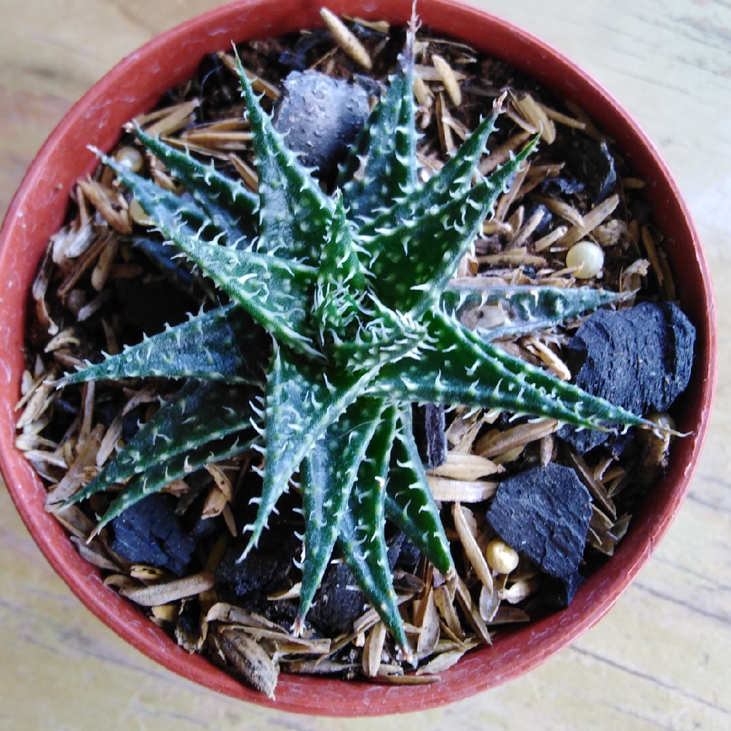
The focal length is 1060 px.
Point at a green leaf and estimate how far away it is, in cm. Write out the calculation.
Position in the image: (493, 382)
Edges: (385, 366), (646, 423)
Size in the image = √((646 − 385)² + (423 − 366)²) = 267 px
Actual size ≈ 2.7 cm
Distance = focal length × actual size ÷ size in the image = 1060 × 2.7 ÷ 267 = 10.7 cm
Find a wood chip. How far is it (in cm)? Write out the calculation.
Position in the image: (170, 590)
Edges: (122, 595), (215, 581)
Size in the image = √((215 − 122)² + (595 − 581)²) = 94 px
Actual size ≈ 1.2 cm
Distance = focal length × actual size ÷ size in the image = 1060 × 1.2 ÷ 94 = 13.5 cm
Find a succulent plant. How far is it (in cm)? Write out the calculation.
Position in the image: (336, 338)
Edges: (296, 627), (410, 30)
Size in the image = √((410 − 296)² + (627 − 30)²) = 608 px
Actual size ≈ 6.4 cm
Distance = focal length × actual size ÷ size in the image = 1060 × 6.4 ÷ 608 = 11.2 cm
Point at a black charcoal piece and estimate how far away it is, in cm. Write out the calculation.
Position in the image: (630, 362)
Edges: (558, 432), (681, 312)
Size in the image = √((681 − 558)² + (432 − 312)²) = 172 px
Actual size ≈ 2.2 cm
Distance = focal length × actual size ÷ size in the image = 1060 × 2.2 ÷ 172 = 13.6 cm
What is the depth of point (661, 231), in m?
0.145
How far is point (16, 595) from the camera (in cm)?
16.1
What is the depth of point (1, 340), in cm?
13.8
